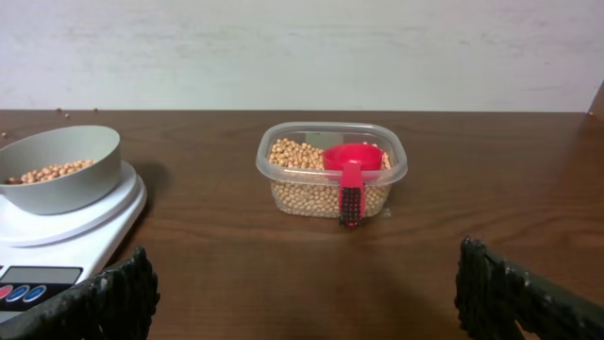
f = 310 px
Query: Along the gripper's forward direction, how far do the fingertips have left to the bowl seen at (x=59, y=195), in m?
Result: about 0.168 metres
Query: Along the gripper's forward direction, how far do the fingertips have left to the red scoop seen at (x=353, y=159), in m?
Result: about 0.248 metres
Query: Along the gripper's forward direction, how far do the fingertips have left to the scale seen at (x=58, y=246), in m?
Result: about 0.155 metres
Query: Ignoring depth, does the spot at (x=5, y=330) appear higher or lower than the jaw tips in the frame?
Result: lower
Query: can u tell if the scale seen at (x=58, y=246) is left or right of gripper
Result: left
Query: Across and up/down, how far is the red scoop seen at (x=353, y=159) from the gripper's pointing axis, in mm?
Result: right: 60 millimetres; down: 63 millimetres
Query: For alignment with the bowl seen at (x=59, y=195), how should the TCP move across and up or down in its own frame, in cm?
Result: left: 21.9 centimetres; down: 6.6 centimetres
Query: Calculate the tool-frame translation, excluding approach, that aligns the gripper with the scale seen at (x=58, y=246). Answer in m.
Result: left: 0.227 metres; down: 0.114 metres
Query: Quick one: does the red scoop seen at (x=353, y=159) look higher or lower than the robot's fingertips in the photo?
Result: higher
